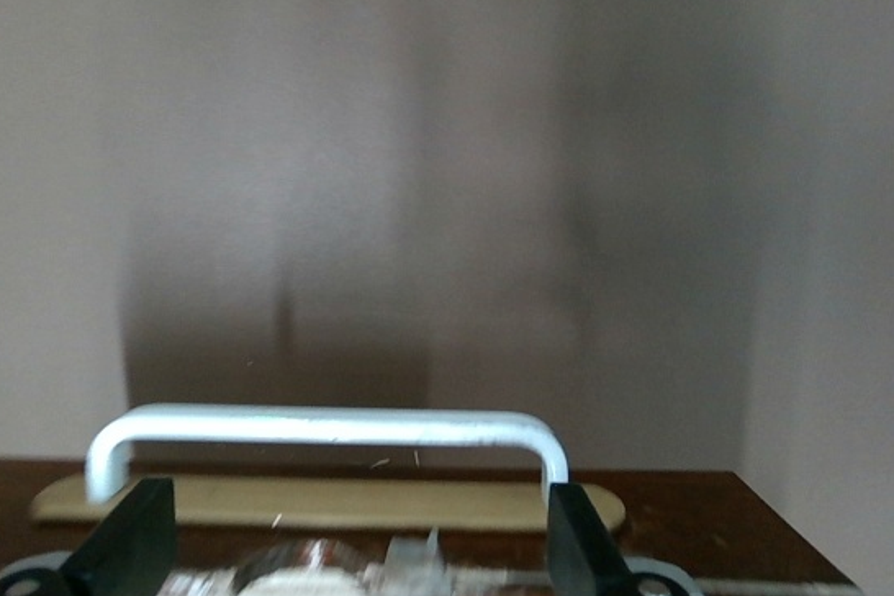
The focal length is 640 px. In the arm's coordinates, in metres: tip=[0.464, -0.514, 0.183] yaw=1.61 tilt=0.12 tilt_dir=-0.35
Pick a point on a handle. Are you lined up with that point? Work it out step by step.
Handle: pixel (323, 436)
Where the gripper would land: (400, 299)
Offset right in the picture ≈ -0.020 m
Offset up in the picture ≈ -0.011 m
Picture right, in the arm's axes = (cos(yaw), sin(yaw)) = (cos(1.61), sin(1.61)) = (-0.039, 0.999)
Picture up, in the arm's axes = (-sin(yaw), cos(yaw)) = (-0.999, -0.039)
Move = offset right * picture right + offset up * picture up = -0.020 * (-0.039, 0.999) + (-0.011) * (-0.999, -0.039) = (0.012, -0.020) m
New position = tip + move = (0.464, -0.514) + (0.012, -0.020) = (0.476, -0.534) m
Length of the move = sqrt(0.012^2 + (-0.020)^2) = 0.023 m
Lined up (within 0.02 m)? 0.023 >= 0.02, so no
